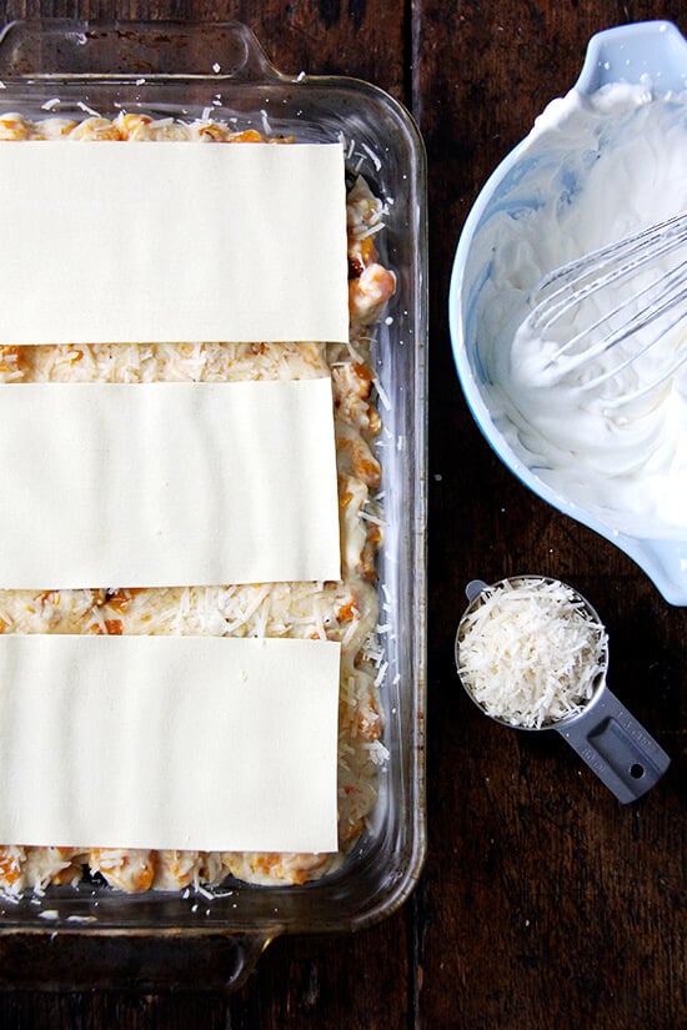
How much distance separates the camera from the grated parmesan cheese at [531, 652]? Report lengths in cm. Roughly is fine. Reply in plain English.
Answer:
The camera is separated from the grated parmesan cheese at [531, 652] by 61 cm.
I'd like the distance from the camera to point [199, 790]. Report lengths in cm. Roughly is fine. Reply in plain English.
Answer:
The z-distance from the camera to point [199, 790] is 59 cm.
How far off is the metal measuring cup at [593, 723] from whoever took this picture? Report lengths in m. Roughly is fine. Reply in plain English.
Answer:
The metal measuring cup at [593, 723] lies at roughly 0.62 m from the camera.
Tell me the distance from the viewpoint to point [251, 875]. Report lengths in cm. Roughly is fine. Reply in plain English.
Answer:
From the lens, point [251, 875] is about 60 cm away.
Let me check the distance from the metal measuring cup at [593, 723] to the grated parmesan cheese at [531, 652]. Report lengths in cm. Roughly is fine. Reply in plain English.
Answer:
The segment joining the metal measuring cup at [593, 723] and the grated parmesan cheese at [531, 652] has a length of 4 cm.
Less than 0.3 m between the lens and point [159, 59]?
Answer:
nope
